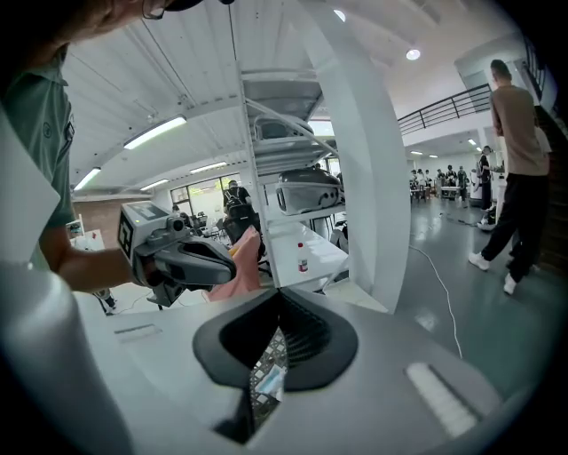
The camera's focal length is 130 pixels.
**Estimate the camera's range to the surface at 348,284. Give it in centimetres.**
Its depth is about 53.4 centimetres.

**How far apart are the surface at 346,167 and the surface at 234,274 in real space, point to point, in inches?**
Somewhere around 25.6 inches.

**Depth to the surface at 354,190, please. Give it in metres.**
The depth is 0.569 metres.

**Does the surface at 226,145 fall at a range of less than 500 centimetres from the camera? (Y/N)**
Y.

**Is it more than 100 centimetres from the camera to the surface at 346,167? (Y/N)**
N.

